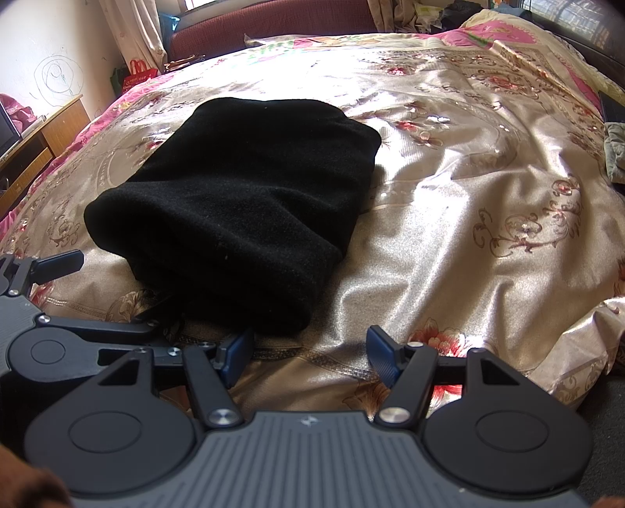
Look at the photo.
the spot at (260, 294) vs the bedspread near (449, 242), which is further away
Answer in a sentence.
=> Comparing how far the spot at (260, 294) and the bedspread near (449, 242) are from the camera, the farther is the bedspread near (449, 242).
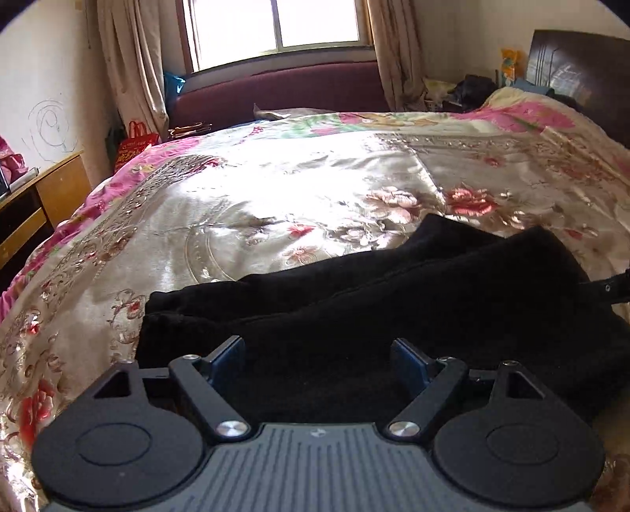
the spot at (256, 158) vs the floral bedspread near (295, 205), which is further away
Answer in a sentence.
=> Comparing how far the spot at (256, 158) and the floral bedspread near (295, 205) are from the camera, the farther is the spot at (256, 158).
